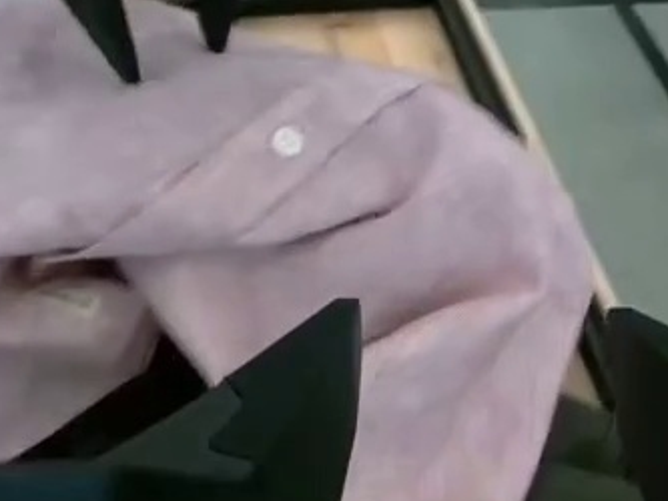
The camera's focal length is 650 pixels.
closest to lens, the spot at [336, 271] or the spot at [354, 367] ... the spot at [354, 367]
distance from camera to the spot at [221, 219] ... 263 millimeters
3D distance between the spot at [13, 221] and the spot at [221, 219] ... 76 millimeters
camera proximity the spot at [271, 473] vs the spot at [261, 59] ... the spot at [271, 473]
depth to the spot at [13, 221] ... 262 millimeters
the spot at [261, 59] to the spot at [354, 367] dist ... 239 millimeters
